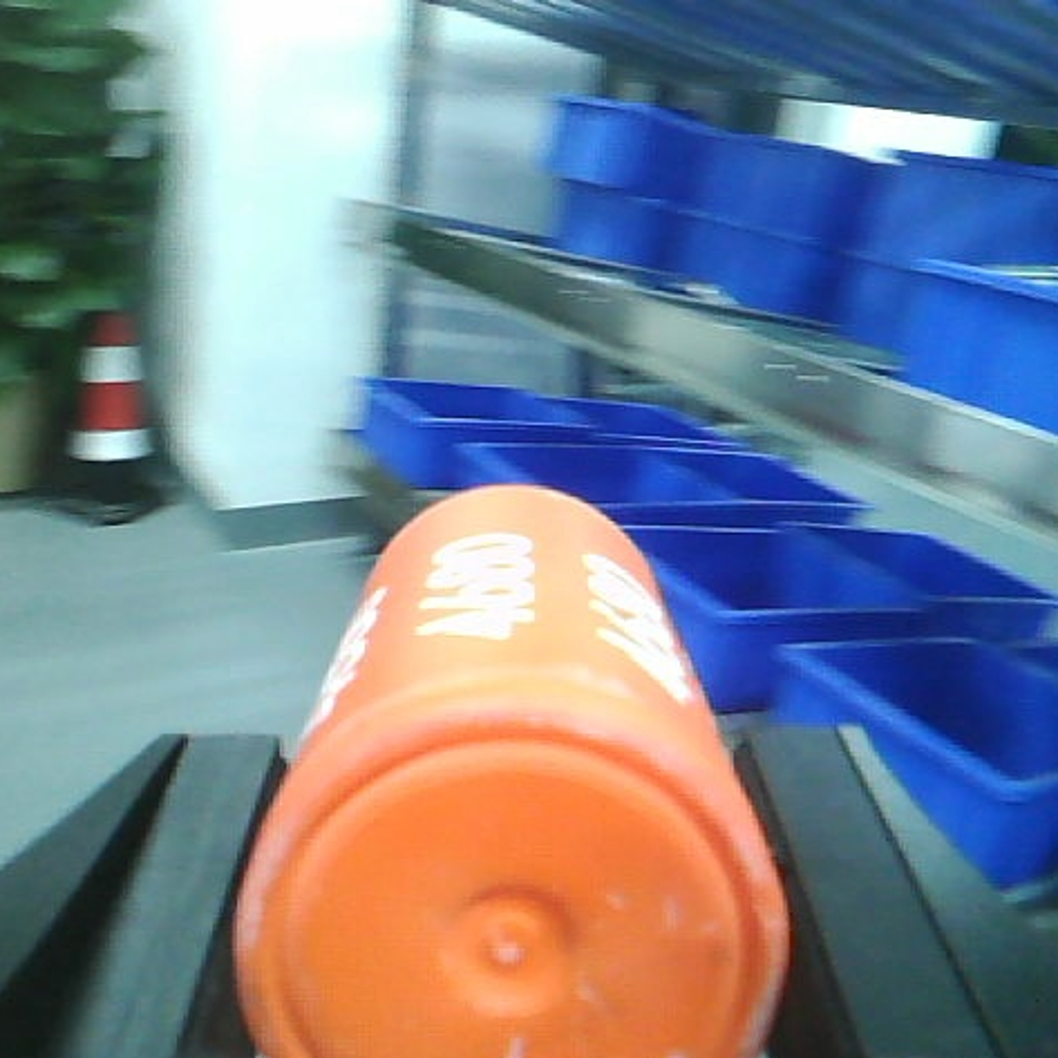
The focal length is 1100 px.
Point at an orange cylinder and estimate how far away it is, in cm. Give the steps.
Location: (513, 873)
Opposite edges: (285, 779), (734, 779)
Size in pixels = 734 - 285 = 449 px
Actual size ≈ 3.6 cm
Depth = focal length · actual size / size in pixels = 1100 · 3.6 / 449 = 8.8 cm
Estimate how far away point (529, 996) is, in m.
0.082
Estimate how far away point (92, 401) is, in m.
2.858
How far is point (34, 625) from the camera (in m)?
2.338
